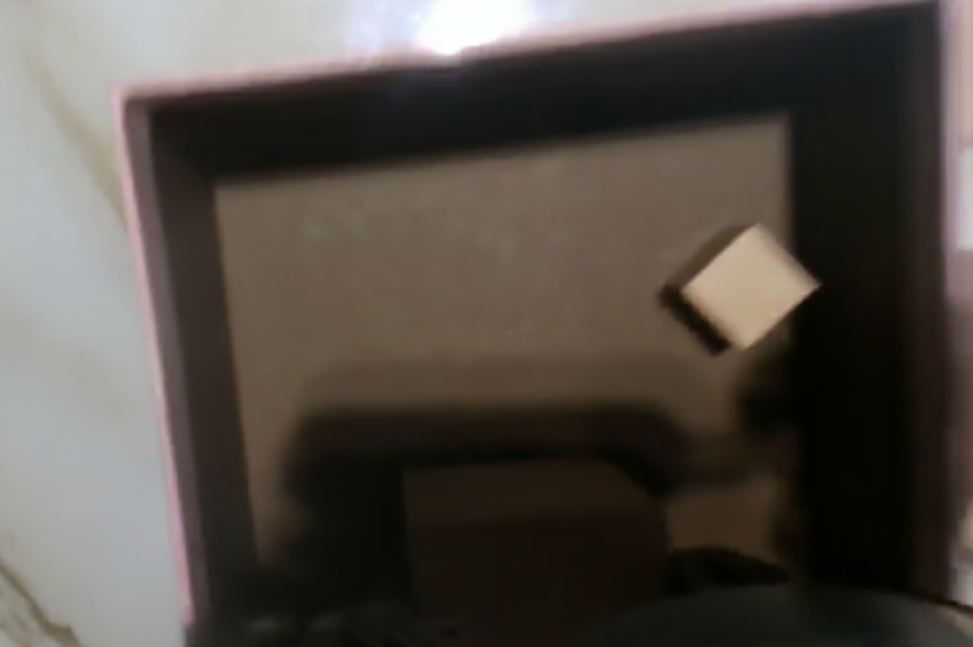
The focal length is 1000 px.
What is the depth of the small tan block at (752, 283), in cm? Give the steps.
True size ≈ 2.3 cm
Endpoints: (711, 325), (786, 250)
Apparent size = √((786 − 711)² + (325 − 250)²) = 106 px
Depth = focal length × true size ÷ apparent size = 1000 × 2.3 ÷ 106 = 21.7 cm
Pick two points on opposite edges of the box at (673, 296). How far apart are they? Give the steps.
True size ≈ 14.6 cm
Endpoints: (152, 319), (969, 283)
Apparent size = √((969 − 152)² + (319 − 283)²) = 818 px
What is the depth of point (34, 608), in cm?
27.0
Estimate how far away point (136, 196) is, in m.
0.18
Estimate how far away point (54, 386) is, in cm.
26.0
